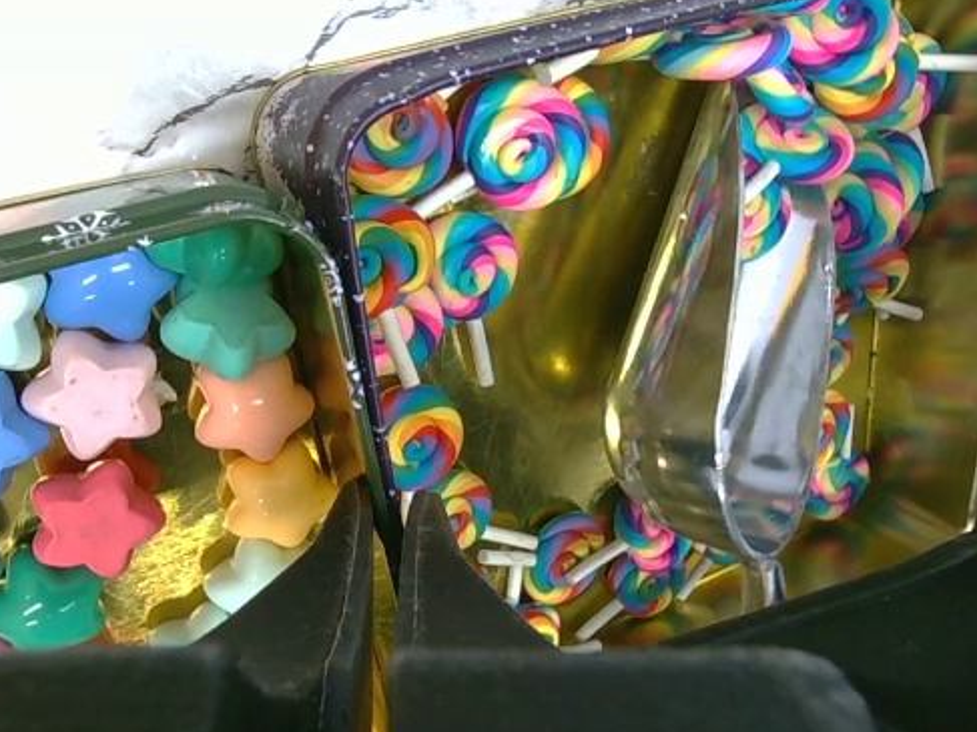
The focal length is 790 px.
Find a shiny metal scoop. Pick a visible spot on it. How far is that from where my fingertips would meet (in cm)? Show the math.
Where the fingertips would meet: at (404, 512), depth ≈ 14.9 cm
Shiny metal scoop: at (717, 398), depth ≈ 15.1 cm
Ahead = object depth − fingertip depth = 15.1 − 14.9 = 0.2 cm
Right of the fingertips ≈ 6.0 cm
Down from the fingertips ≈ -2.2 cm
Straight-line distance = √(ahead² + right² + down²) = √(0.2² + 6.0² + (-2.2)²) = 6.4 cm
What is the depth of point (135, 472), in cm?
14.4
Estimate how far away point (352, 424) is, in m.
0.126
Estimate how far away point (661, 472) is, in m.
0.164
